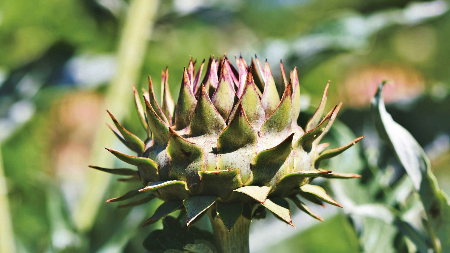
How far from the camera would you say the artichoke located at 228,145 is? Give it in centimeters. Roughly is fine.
approx. 23 centimeters
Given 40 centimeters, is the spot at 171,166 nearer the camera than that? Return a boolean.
true
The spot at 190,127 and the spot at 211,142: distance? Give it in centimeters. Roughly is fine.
approx. 1 centimeter
